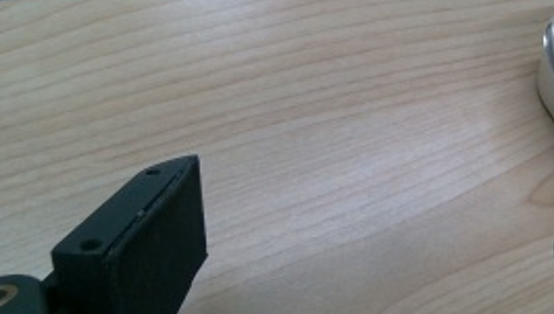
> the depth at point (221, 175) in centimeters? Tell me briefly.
14.0cm.
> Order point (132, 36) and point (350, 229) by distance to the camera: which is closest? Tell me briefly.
Looks like point (350, 229).
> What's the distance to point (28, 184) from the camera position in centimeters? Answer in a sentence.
The camera is 13.7cm from point (28, 184).
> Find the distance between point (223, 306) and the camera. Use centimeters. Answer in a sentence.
Its depth is about 12.1cm.
